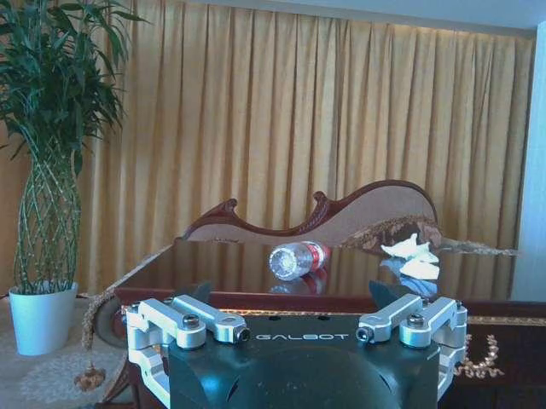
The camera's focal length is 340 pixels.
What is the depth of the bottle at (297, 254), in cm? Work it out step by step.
Actual size ≈ 6.1 cm
Endpoints: (293, 242), (305, 273)
Apparent size = sqrt((305 - 293)^2 + (273 - 242)^2) = 33 px
Depth = focal length * actual size / apparent size = 340 * 6.1 / 33 = 62.8 cm
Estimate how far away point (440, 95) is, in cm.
280.6
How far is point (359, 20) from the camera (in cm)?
269.2
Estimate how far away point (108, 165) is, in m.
2.58
